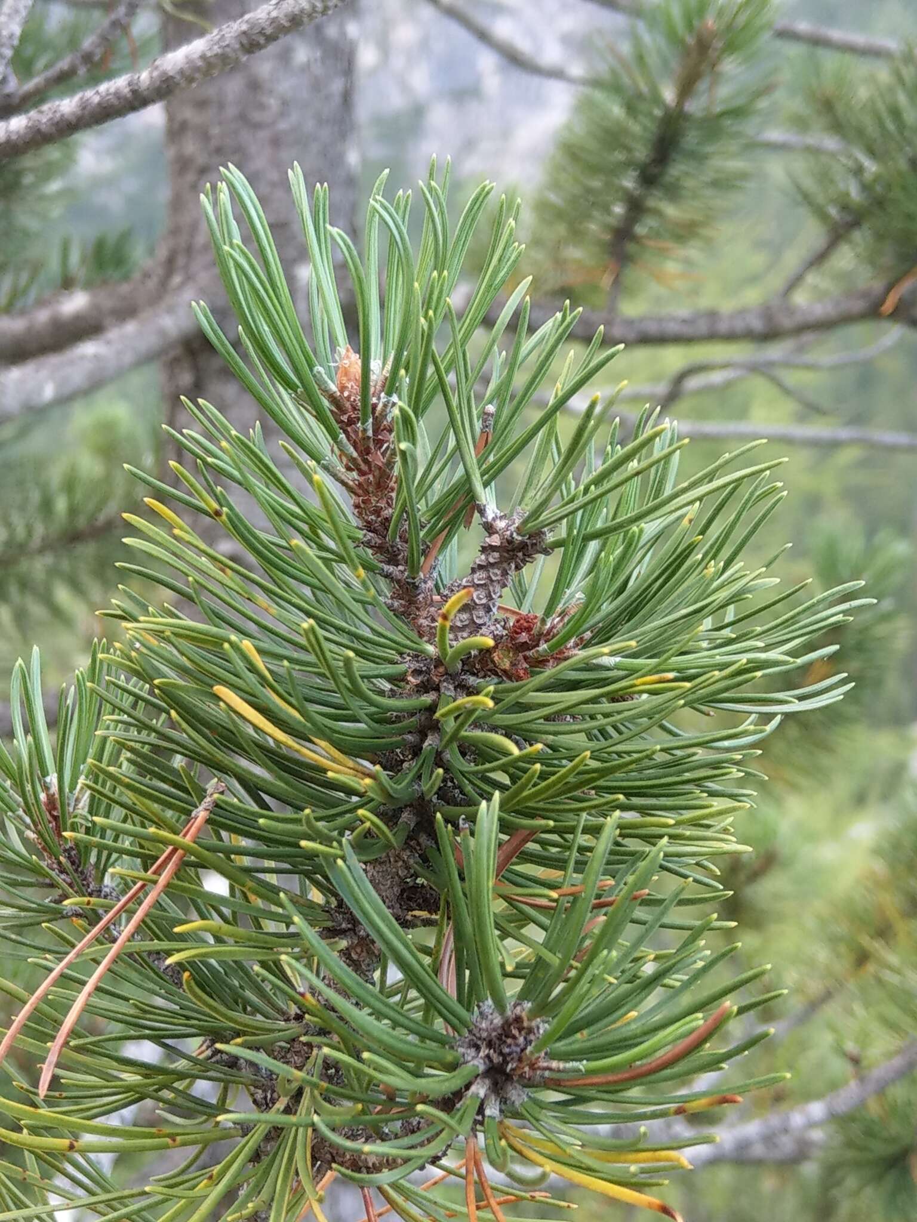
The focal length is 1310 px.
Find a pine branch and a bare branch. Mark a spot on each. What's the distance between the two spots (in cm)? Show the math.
Pine branch: pixel (659, 150), depth ≈ 63.3 cm
Bare branch: pixel (754, 367), depth ≈ 68.3 cm
Difference in the image plane ≈ 11.1 cm
Depth difference = 68.3 - 63.3 = 5.0 cm
Total distance = √(difference in the image plane² + depth difference²) = √(11.1² + 5.0²) = 12.2 cm
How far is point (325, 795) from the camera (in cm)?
33.6
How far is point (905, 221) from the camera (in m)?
0.578
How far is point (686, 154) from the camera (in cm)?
63.3
